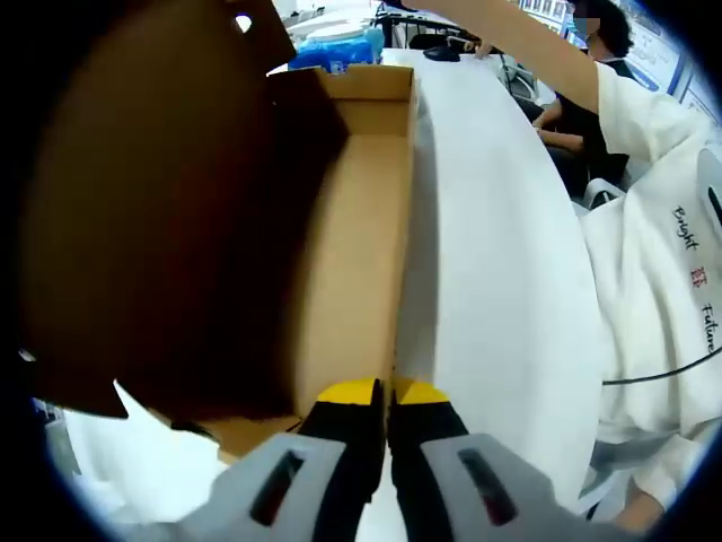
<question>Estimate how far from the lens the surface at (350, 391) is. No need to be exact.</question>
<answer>9 cm.</answer>
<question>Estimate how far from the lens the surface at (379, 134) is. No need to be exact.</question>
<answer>24 cm.</answer>
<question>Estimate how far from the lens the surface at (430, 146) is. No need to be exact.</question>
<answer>24 cm.</answer>
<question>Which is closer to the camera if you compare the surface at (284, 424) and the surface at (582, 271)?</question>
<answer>The surface at (284, 424).</answer>
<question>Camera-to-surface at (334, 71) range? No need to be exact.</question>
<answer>17 cm.</answer>
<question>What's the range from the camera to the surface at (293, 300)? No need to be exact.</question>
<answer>18 cm.</answer>
